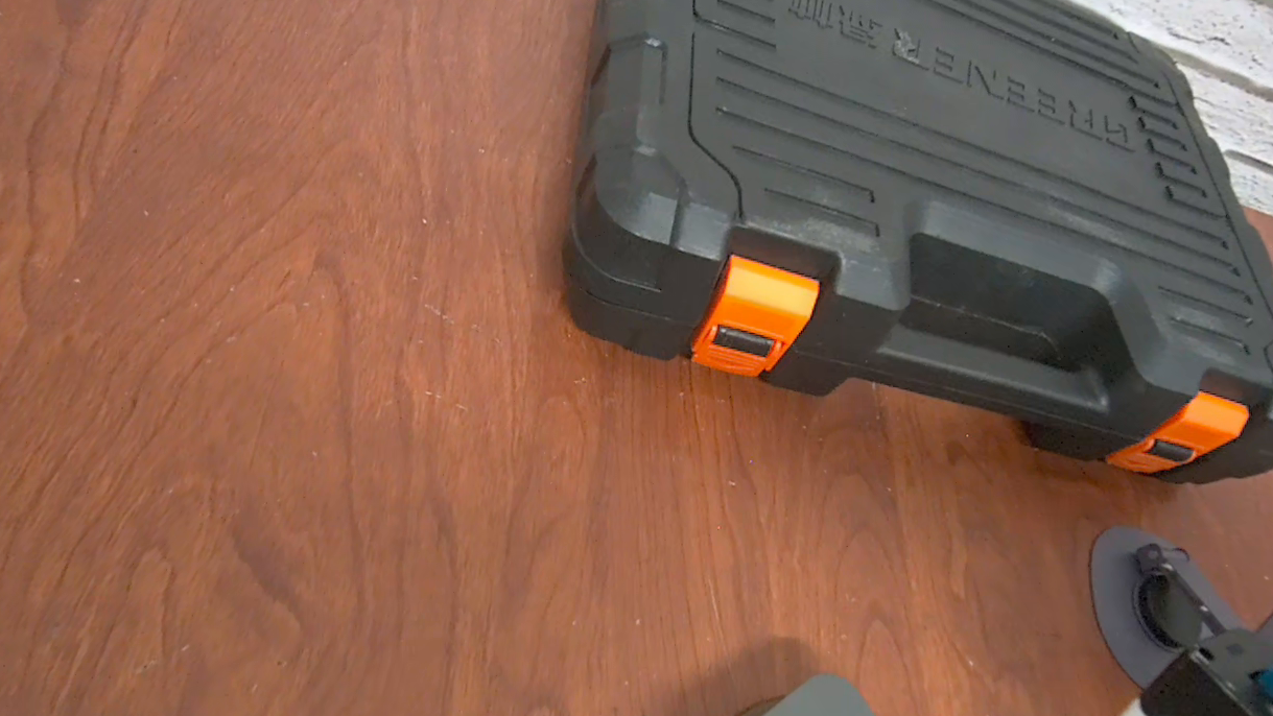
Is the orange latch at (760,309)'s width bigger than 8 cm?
No.
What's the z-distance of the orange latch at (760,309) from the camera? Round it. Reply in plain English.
Around 27 cm.
